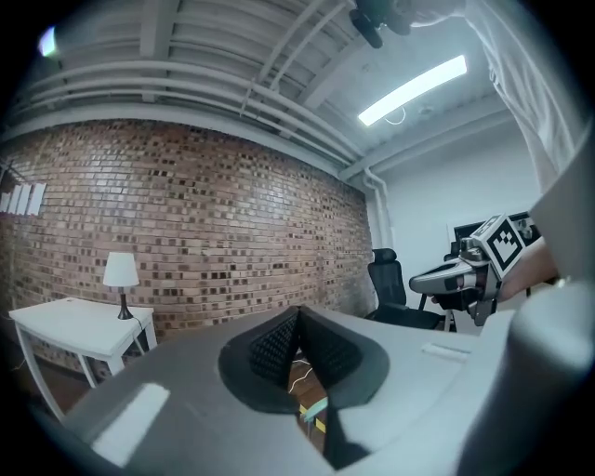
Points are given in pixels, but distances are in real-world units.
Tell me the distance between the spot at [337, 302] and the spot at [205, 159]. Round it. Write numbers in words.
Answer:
Two hundred eighteen centimetres.
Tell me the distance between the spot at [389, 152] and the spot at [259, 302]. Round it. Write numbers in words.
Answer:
Two hundred forty-three centimetres.
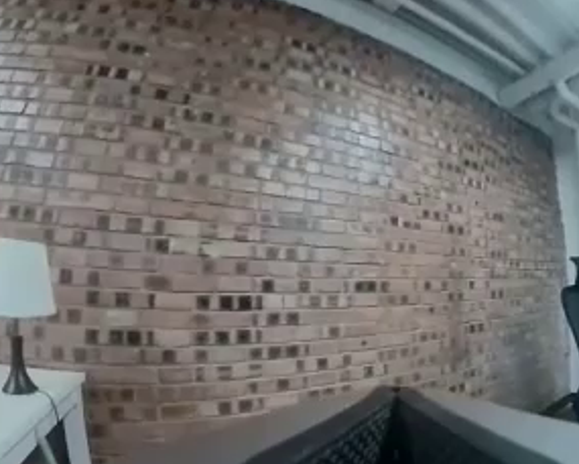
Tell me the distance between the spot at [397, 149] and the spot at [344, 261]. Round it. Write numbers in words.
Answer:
Sixty-four centimetres.
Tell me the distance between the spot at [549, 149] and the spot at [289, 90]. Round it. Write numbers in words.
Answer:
Two hundred thirty-two centimetres.
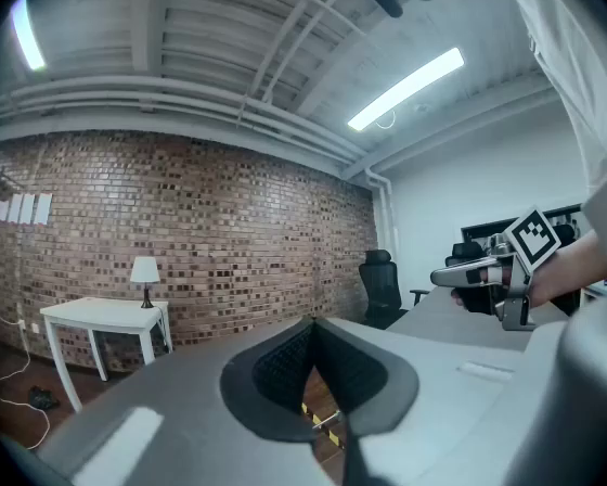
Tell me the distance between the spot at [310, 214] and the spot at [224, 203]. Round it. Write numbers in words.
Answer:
One hundred four centimetres.
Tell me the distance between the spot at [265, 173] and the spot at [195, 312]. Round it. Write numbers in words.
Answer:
One hundred sixty-two centimetres.
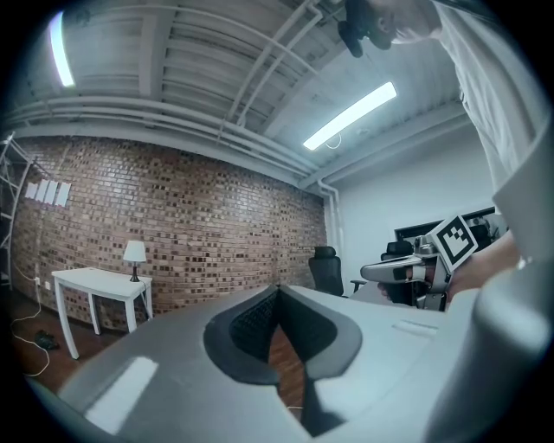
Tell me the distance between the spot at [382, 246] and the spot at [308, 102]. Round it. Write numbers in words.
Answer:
Two hundred forty-seven centimetres.
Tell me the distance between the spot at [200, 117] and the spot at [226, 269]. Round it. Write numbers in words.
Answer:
One hundred eighty-seven centimetres.
